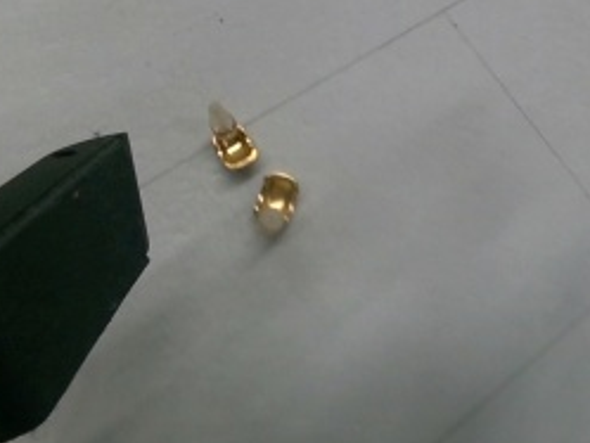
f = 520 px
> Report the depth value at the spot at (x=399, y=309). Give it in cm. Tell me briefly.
Roughly 12.8 centimetres.
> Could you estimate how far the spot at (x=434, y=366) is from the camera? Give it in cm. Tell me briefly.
That's 12.5 centimetres.
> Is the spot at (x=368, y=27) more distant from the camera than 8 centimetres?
Yep
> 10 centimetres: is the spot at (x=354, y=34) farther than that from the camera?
Yep
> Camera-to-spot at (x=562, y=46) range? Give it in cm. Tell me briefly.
It's roughly 14.5 centimetres from the lens.
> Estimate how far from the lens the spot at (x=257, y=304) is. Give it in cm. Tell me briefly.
The camera is 12.7 centimetres from the spot at (x=257, y=304).
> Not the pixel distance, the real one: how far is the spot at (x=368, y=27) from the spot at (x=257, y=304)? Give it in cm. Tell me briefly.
roughly 8.4 centimetres
